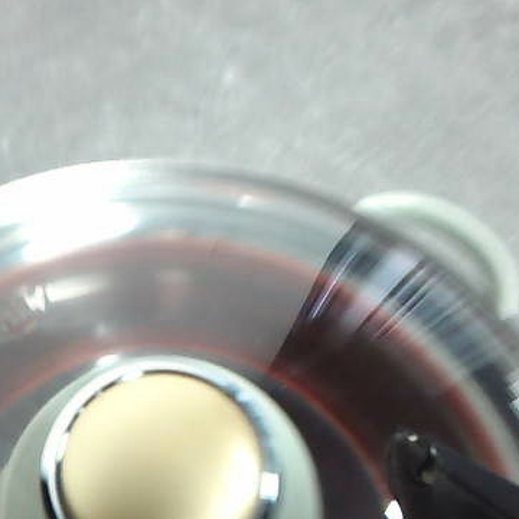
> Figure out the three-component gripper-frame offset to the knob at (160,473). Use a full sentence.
Your fingertips get to the knob at (160,473) if you move the hand 0.2cm left, 0.1cm down and 0.6cm back.
